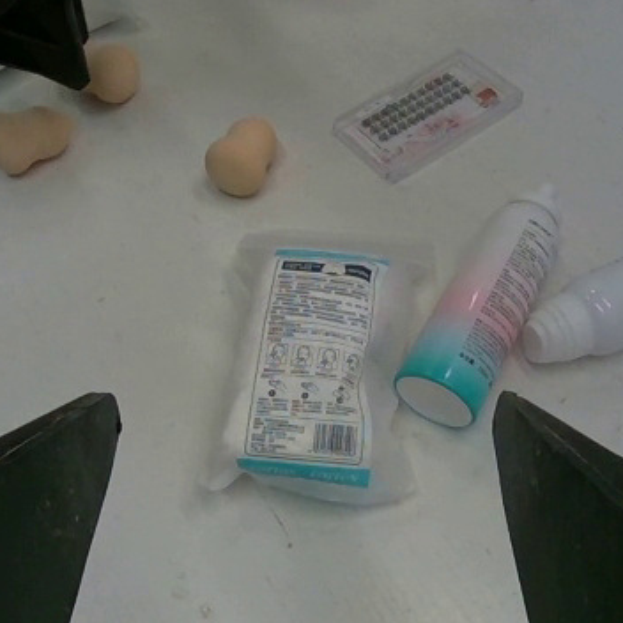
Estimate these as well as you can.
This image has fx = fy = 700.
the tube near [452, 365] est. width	4.3 cm
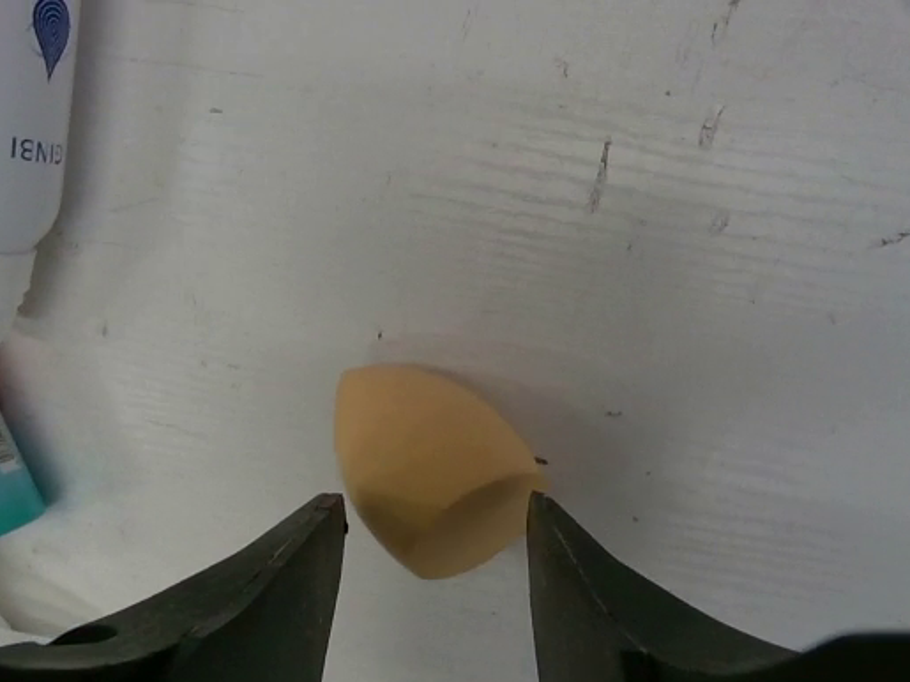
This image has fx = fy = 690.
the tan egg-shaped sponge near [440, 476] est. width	3.7 cm
